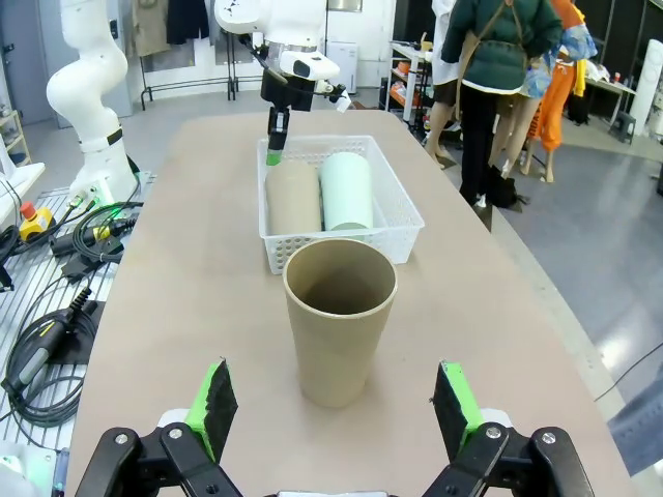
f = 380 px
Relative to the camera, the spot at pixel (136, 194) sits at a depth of eight hundred seventy-three millimetres.
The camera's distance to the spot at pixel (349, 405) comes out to three hundred sixty-four millimetres.
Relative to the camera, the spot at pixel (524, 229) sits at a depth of two thousand seventy-six millimetres.
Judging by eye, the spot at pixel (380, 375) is three hundred ninety-one millimetres from the camera.
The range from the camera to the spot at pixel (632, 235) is two thousand one hundred thirty-seven millimetres.
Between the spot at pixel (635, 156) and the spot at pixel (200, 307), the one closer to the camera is the spot at pixel (200, 307).
